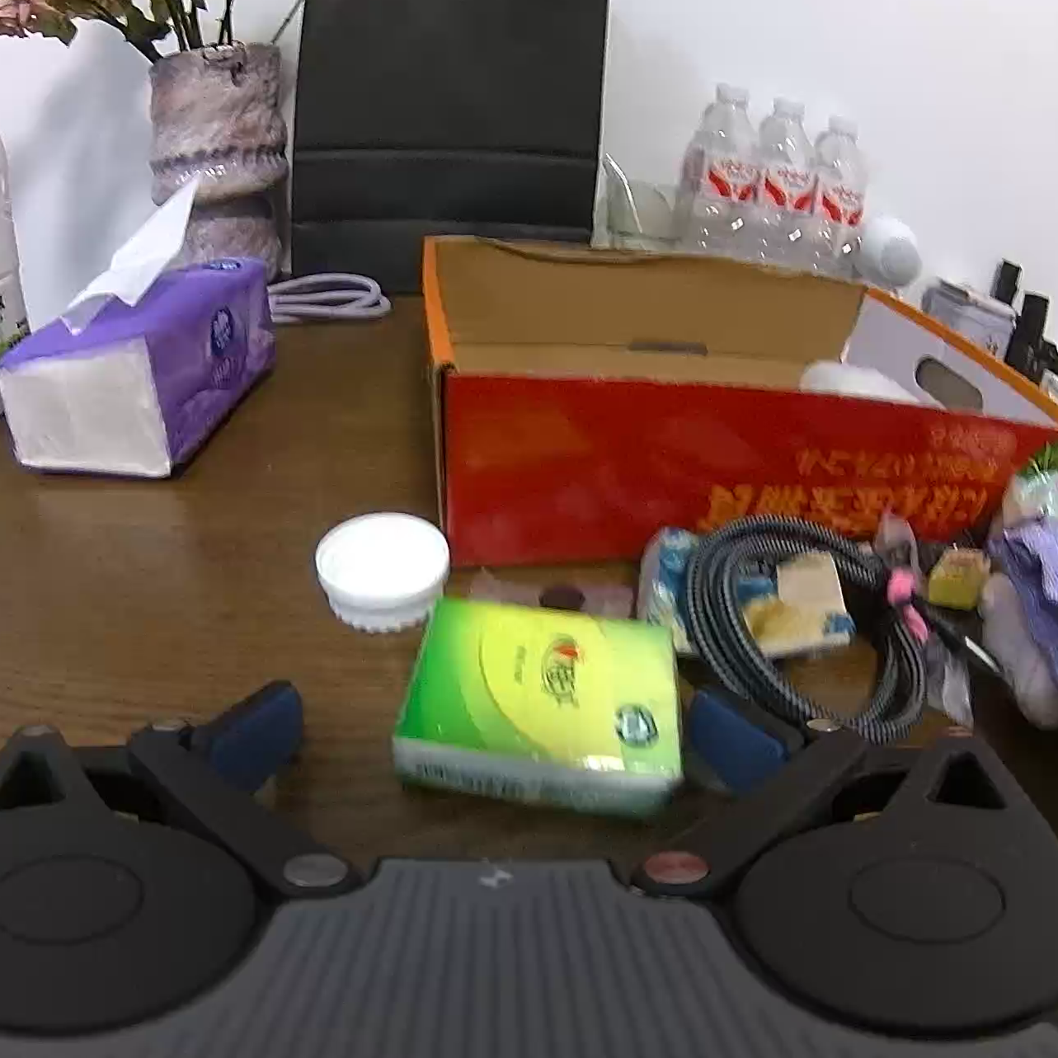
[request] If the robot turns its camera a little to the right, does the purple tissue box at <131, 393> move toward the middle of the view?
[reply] no
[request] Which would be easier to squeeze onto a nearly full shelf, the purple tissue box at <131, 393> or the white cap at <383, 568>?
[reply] the white cap
